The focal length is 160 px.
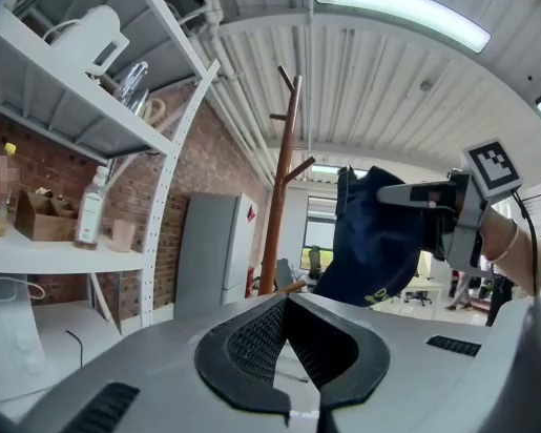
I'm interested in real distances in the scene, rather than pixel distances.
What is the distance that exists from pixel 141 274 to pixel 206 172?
1519mm

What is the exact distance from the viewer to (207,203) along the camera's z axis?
4.668ft

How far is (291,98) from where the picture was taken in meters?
0.435

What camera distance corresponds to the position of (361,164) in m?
2.845

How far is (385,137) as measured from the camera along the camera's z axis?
1936 millimetres

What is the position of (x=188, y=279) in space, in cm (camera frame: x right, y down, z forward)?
(-75.6, 57.0, 133.0)

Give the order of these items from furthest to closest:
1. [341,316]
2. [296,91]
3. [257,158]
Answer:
[257,158] → [296,91] → [341,316]

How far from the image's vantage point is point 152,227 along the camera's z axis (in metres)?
0.505

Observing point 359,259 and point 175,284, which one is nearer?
point 359,259

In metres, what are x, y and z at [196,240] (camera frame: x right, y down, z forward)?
(-0.668, 0.213, 1.376)

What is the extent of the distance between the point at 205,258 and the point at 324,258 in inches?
132.53

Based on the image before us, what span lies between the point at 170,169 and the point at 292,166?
336.8 centimetres

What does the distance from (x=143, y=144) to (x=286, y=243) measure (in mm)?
3864

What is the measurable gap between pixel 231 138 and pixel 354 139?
191.7cm

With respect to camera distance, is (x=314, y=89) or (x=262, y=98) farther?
(x=262, y=98)

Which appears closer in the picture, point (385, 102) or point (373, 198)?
point (373, 198)

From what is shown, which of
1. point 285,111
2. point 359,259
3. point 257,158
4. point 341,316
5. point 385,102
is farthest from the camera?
point 257,158

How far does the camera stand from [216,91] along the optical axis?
52.09 inches

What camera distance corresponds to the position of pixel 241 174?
2.665m

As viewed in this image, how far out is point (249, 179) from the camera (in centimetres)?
303.1

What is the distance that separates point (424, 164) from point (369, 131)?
127.4cm

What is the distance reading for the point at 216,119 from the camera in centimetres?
174.6

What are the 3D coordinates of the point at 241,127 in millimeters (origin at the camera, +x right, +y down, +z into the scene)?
(-394, -1154, 1906)
